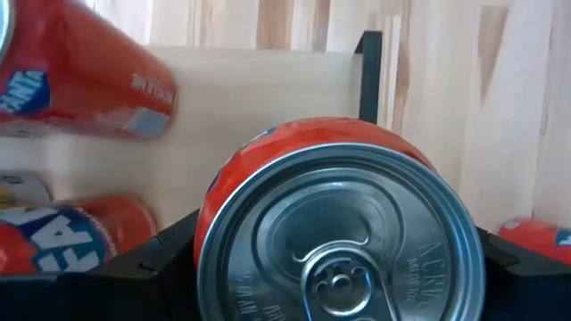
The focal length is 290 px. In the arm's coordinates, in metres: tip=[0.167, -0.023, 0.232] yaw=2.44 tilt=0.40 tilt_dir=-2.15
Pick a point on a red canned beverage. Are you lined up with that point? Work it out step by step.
Red canned beverage: pixel (339, 222)
Spot straight below the gripper: (314, 213)
Gap right in the image ≈ 0.005 m
Gap up in the image ≈ 0.003 m
Image right, in the arm's axes = (cos(yaw), sin(yaw)) = (cos(2.44), sin(2.44)) = (-0.764, 0.645)
Image up, in the arm's axes = (-sin(yaw), cos(yaw)) = (-0.645, -0.764)
Move = gap right × image right + gap up × image up = 0.005 × (-0.764, 0.645) + 0.003 × (-0.645, -0.764) = (-0.006, 0.001) m
Goal = tip + move = (0.167, -0.023) + (-0.006, 0.001) = (0.161, -0.022) m
Distance to move = √((-0.006)² + 0.001²) = 0.006 m
Lined up (within 0.02 m)? 0.006 < 0.02, so yes
